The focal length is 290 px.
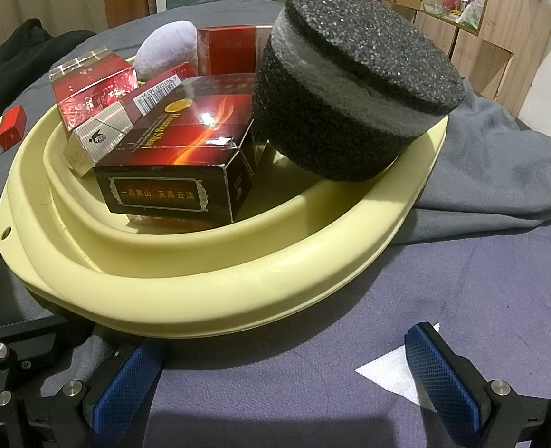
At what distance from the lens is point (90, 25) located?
101.8 centimetres

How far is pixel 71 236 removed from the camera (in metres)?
0.111

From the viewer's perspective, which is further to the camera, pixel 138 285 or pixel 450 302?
pixel 450 302

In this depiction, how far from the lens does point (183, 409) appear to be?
8.9cm

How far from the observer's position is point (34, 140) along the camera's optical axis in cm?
13.1

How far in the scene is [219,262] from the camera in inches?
3.81

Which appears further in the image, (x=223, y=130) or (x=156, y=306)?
(x=223, y=130)

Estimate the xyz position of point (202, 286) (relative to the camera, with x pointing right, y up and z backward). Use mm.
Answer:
(-18, -15, -69)

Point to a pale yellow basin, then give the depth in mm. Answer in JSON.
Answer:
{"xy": [197, 293], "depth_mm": 68}

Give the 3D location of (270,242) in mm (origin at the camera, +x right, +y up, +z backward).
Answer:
(-2, -6, -97)

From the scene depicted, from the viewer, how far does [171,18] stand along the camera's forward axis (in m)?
0.444

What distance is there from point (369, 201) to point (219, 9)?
585 mm

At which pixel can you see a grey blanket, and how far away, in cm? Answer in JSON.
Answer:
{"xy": [496, 165], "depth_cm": 15.7}

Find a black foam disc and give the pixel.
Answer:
(354, 79)

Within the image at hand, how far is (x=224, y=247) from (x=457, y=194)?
0.419ft

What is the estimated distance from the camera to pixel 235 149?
0.097 meters

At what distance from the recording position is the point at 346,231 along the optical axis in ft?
0.254

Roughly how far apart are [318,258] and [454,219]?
0.106 metres

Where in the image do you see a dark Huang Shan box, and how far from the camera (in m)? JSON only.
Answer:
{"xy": [178, 155], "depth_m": 0.096}

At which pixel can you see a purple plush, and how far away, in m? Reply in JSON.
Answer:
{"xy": [166, 46], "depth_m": 0.190}

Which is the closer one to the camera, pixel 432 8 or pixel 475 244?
pixel 475 244

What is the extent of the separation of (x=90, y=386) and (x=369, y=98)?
10.3 centimetres
